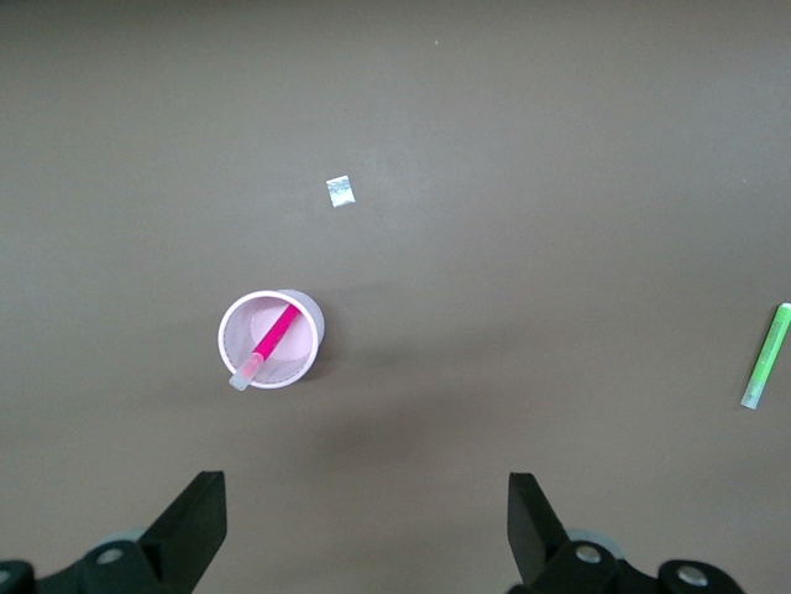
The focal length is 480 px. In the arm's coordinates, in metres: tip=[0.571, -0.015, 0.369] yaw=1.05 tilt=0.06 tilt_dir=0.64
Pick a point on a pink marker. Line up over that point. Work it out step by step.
Pink marker: at (245, 371)
Spot straight below the gripper: (373, 321)
Error right in the image ≈ -0.115 m
Error up in the image ≈ -0.027 m
Image right, in the arm's axes = (cos(yaw), sin(yaw)) = (cos(1.05), sin(1.05)) = (0.498, 0.867)
Image up, in the arm's axes = (-sin(yaw), cos(yaw)) = (-0.867, 0.498)
Move = error right * image right + error up * image up = -0.115 * (0.498, 0.867) + (-0.027) * (-0.867, 0.498) = (-0.034, -0.113) m
Target = tip + move = (0.571, -0.015) + (-0.034, -0.113) = (0.537, -0.128) m
Length of the move = sqrt((-0.034)^2 + (-0.113)^2) = 0.118 m
Lined up to begin with (within 0.02 m)? 0.118 >= 0.02, so no
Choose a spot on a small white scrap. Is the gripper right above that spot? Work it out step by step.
Small white scrap: at (339, 186)
Spot straight below the gripper: (373, 321)
Error right in the image ≈ -0.034 m
Error up in the image ≈ 0.149 m
Image right, in the arm's axes = (cos(yaw), sin(yaw)) = (cos(1.05), sin(1.05)) = (0.498, 0.867)
Image up, in the arm's axes = (-sin(yaw), cos(yaw)) = (-0.867, 0.498)
Move = error right * image right + error up * image up = -0.034 * (0.498, 0.867) + 0.149 * (-0.867, 0.498) = (-0.146, 0.045) m
Target = tip + move = (0.571, -0.015) + (-0.146, 0.045) = (0.425, 0.030) m
Length of the move = sqrt((-0.146)^2 + 0.045^2) = 0.153 m
Lined up (within 0.02 m)? 0.153 >= 0.02, so no
